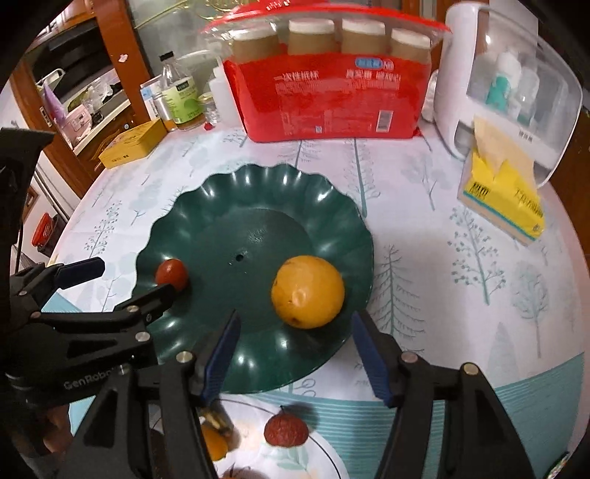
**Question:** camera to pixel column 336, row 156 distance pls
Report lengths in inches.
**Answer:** It's about 11.6 in away.

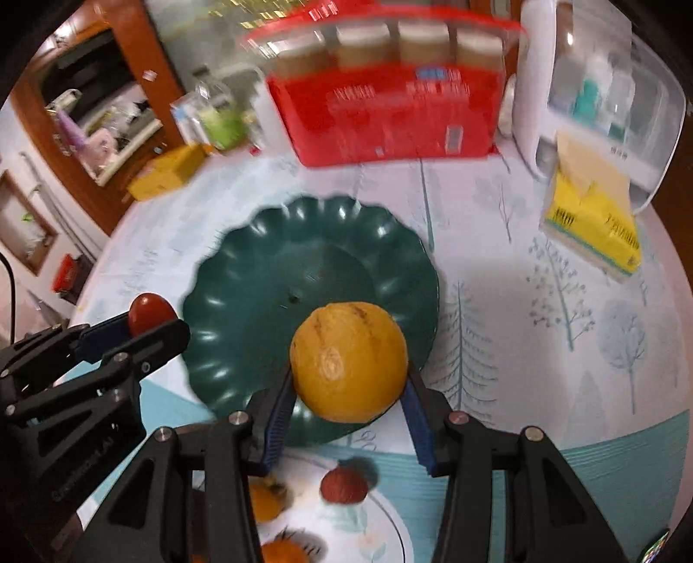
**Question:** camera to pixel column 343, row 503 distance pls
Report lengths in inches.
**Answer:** It's about 5.4 in away.

